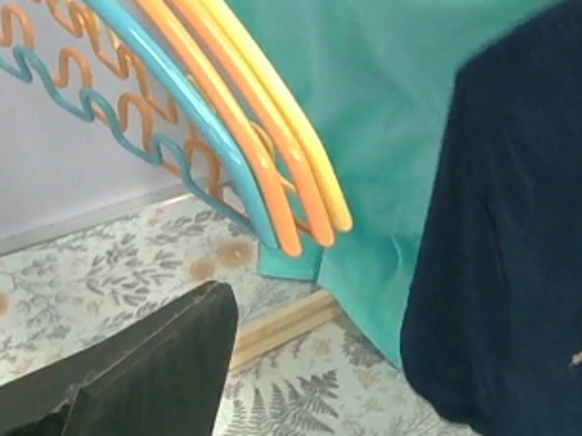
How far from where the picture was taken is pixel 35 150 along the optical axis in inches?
33.62

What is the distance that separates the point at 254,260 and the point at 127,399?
76.6 centimetres

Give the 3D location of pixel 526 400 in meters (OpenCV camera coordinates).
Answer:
(0.118, 0.093, 0.359)

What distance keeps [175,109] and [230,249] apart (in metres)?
0.504

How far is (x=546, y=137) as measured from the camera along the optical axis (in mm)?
304

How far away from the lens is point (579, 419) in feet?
1.167

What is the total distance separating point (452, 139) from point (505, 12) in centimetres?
16.3

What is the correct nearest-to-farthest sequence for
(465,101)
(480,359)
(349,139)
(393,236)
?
1. (465,101)
2. (480,359)
3. (349,139)
4. (393,236)

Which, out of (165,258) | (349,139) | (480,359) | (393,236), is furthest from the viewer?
(165,258)

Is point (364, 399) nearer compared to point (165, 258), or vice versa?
point (364, 399)

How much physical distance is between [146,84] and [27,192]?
559 millimetres

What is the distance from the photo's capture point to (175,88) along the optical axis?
0.342 metres

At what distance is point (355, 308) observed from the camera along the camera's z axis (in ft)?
2.537

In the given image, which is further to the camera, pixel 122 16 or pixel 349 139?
pixel 349 139

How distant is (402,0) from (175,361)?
427mm

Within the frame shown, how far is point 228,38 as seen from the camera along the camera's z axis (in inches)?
13.69

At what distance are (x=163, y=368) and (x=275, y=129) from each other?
238 millimetres

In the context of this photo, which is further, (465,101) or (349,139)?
(349,139)

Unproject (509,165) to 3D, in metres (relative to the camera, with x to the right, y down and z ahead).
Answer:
(0.096, -0.023, 0.314)

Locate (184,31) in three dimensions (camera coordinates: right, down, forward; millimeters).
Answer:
(-47, -84, 345)

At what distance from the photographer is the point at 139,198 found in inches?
36.99

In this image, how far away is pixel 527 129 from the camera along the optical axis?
30.5 centimetres

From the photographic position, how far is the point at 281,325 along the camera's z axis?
77.5 cm
